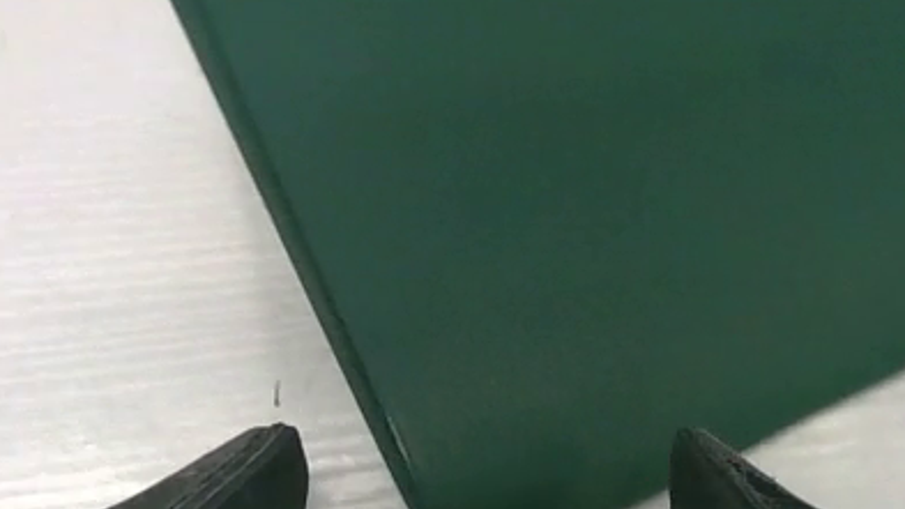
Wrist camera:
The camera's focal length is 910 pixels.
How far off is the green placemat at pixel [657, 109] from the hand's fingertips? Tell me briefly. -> 3.9 inches in a straight line.
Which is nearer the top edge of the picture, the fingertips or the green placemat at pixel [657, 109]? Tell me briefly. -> The green placemat at pixel [657, 109] is closer to the top edge than the fingertips.
